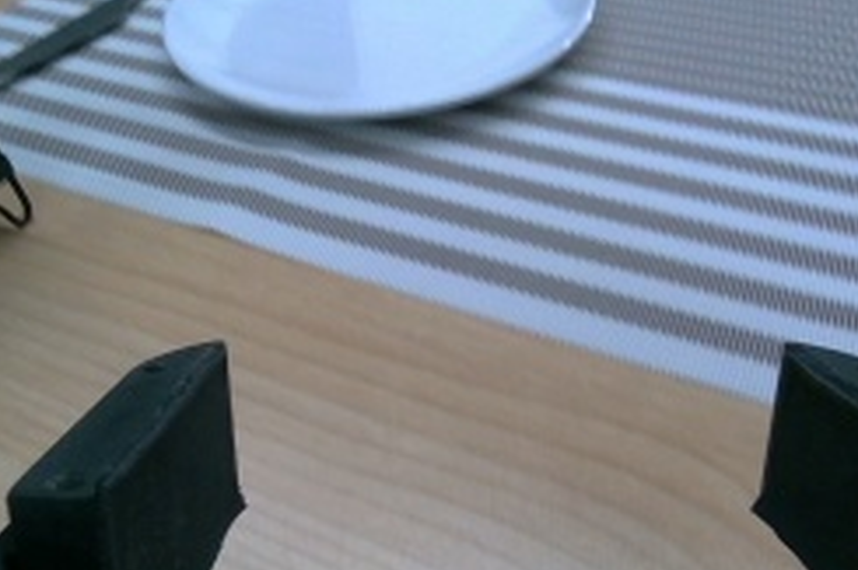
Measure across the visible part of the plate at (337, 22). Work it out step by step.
True size: about 19.3 cm
Edges: (166, 22), (590, 22)
Size in pixels = 590 - 166 = 424 px
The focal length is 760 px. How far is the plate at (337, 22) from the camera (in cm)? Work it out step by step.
Distance = focal length * true size / size in pixels = 760 * 19.3 / 424 = 34.6 cm
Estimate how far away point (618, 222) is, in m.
0.268
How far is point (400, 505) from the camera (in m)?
0.201
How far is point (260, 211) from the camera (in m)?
0.284
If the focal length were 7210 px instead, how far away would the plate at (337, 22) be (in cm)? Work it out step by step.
Distance = focal length * true size / size in pixels = 7210 * 19.3 / 424 = 328.2 cm
